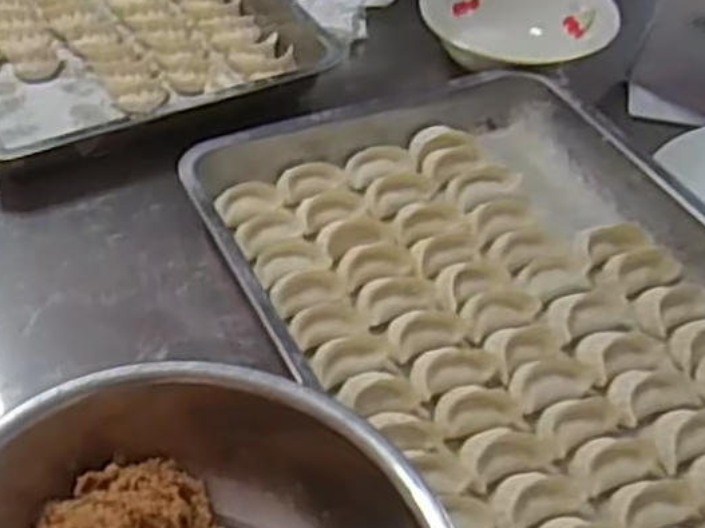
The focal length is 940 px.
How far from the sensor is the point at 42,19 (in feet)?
2.888

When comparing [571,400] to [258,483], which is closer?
[258,483]

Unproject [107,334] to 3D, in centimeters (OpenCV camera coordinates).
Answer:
(-17.4, 5.0, 64.6)

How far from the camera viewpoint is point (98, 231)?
71.1 cm

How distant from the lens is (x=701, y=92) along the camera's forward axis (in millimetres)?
900

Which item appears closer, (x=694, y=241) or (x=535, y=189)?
(x=694, y=241)

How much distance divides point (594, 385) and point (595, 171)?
21.3 centimetres

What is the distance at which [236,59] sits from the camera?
873mm

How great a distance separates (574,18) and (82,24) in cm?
45.8

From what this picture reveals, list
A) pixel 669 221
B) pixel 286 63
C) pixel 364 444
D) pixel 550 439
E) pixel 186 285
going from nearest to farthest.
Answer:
pixel 364 444
pixel 550 439
pixel 186 285
pixel 669 221
pixel 286 63

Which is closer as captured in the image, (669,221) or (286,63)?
(669,221)

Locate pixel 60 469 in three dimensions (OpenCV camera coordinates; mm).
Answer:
(-173, 123, 534)

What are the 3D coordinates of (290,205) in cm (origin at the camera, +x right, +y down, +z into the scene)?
(-5.0, -4.6, 74.0)

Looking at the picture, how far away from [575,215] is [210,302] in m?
0.313

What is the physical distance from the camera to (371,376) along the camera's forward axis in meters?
0.618

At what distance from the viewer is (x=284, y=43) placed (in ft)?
2.899

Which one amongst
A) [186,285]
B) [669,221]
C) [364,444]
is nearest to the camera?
[364,444]

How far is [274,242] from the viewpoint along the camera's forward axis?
699 mm

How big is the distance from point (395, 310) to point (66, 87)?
0.392 metres

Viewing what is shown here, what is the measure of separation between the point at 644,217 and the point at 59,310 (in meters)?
0.444

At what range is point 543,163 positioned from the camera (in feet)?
2.714

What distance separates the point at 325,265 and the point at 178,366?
7.41 inches

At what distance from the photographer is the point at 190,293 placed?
26.97 inches
